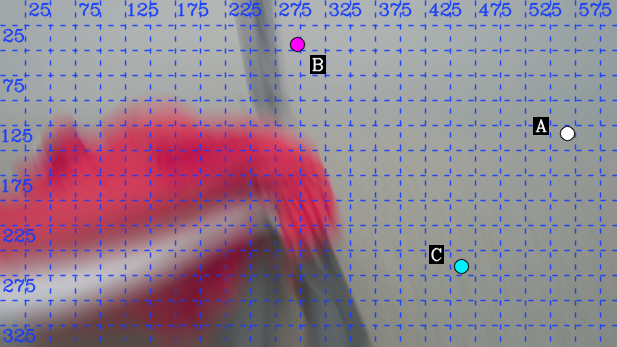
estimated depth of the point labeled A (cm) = 59
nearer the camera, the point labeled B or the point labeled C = point labeled C
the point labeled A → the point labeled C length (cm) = 54
